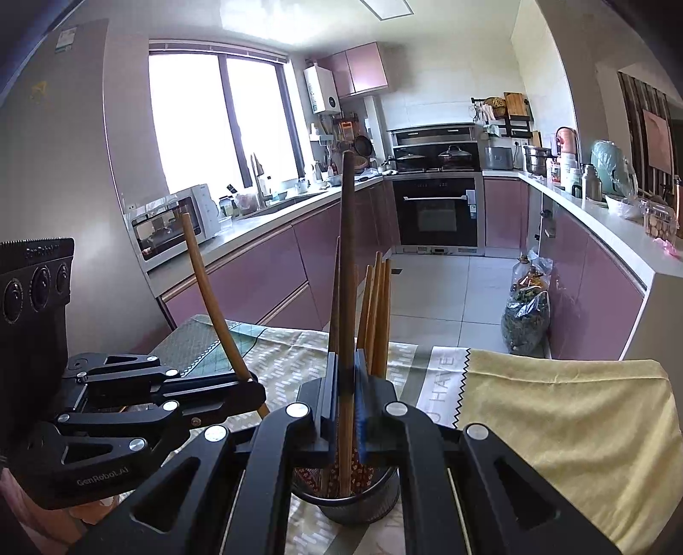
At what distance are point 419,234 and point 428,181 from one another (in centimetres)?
51.9

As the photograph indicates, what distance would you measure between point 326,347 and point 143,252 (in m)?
0.874

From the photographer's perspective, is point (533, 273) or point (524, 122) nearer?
point (533, 273)

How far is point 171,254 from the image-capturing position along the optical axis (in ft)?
2.880

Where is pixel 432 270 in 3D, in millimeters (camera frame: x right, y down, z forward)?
(760, -215, 2142)

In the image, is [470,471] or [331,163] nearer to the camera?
[470,471]

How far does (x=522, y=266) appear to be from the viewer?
4.466 ft

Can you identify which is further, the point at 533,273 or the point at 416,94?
the point at 416,94

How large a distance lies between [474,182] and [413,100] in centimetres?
118.1

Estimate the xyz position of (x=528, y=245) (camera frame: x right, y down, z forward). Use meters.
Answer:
(1.431, -0.390, 1.638)

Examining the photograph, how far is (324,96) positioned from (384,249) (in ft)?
5.446

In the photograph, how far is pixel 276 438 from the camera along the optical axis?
0.065 meters

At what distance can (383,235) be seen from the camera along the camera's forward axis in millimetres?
2442

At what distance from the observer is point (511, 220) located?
1.875 meters

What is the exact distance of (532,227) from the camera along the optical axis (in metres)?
1.498

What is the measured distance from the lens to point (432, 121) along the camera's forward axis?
216.7cm

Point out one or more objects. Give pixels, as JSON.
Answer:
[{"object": "black mesh holder", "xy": [363, 504]}, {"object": "yellow cloth", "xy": [576, 419]}]

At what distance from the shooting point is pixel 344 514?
0.520 ft
